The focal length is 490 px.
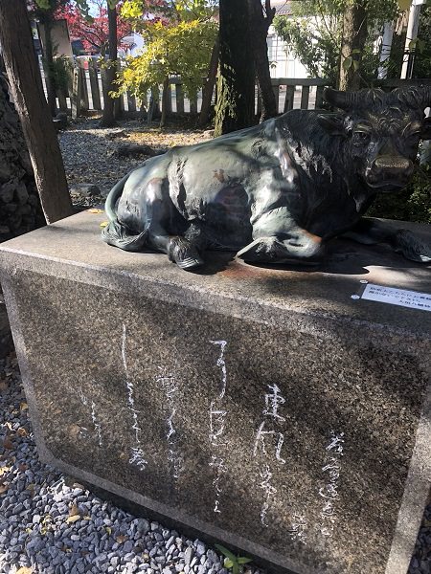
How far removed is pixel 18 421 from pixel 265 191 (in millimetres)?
2499

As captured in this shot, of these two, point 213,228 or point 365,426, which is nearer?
point 365,426

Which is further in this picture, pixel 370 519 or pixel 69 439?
pixel 69 439

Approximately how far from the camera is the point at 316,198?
82.6 inches

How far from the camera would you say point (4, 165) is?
3.95 meters

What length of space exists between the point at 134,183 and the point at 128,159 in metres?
7.36

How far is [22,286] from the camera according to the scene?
2490 millimetres

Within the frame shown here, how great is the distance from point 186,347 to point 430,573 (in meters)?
1.66

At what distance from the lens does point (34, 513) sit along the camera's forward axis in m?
2.77

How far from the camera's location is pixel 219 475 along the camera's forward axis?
231 cm

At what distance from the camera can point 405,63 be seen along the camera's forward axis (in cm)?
588

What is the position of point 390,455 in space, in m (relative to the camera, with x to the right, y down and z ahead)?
(0.66, 0.64, 1.84)

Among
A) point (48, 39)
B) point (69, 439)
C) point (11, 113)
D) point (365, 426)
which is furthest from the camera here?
point (48, 39)

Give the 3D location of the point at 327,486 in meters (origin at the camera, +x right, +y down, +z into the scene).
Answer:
(0.47, 0.84, 2.03)

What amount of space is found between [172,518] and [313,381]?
1276 mm

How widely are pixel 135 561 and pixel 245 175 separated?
199 cm

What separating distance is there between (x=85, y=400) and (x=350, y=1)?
4.01m

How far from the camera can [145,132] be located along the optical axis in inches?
485

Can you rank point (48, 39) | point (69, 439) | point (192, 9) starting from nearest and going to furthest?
point (69, 439) → point (192, 9) → point (48, 39)

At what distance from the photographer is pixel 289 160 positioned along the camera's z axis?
2062 mm

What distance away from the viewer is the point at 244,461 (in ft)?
7.21

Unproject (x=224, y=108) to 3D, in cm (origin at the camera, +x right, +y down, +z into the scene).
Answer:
(11, -218, 591)

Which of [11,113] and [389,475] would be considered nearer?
[389,475]
